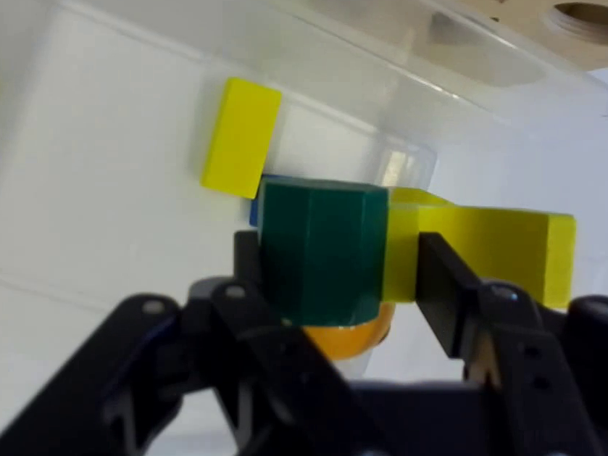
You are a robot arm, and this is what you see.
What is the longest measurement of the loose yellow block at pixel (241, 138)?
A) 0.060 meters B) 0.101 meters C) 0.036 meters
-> A)
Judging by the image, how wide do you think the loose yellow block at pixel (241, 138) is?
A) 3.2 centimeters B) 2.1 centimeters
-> A)
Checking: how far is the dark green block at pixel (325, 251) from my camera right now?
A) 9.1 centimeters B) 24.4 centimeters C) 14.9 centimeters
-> C)
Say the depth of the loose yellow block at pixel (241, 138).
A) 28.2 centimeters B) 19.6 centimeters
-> A)
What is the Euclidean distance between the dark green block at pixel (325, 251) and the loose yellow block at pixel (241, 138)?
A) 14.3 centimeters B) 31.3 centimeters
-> A)
